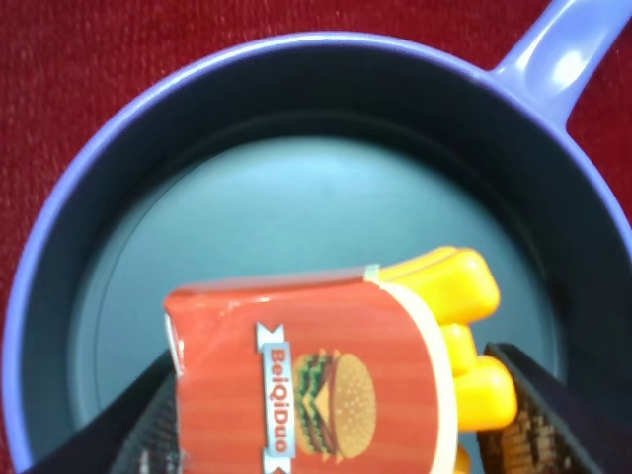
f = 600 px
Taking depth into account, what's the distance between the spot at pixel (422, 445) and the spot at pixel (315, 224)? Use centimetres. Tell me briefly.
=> Just about 9.4cm.
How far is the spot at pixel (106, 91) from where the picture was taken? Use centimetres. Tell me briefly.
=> That's 16.9cm.
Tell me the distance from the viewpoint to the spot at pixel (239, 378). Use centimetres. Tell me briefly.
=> It's 9.2cm away.
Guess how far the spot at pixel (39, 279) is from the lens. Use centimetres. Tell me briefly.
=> Approximately 12.7cm.
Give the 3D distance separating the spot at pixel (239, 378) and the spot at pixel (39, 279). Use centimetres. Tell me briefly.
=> 6.0cm
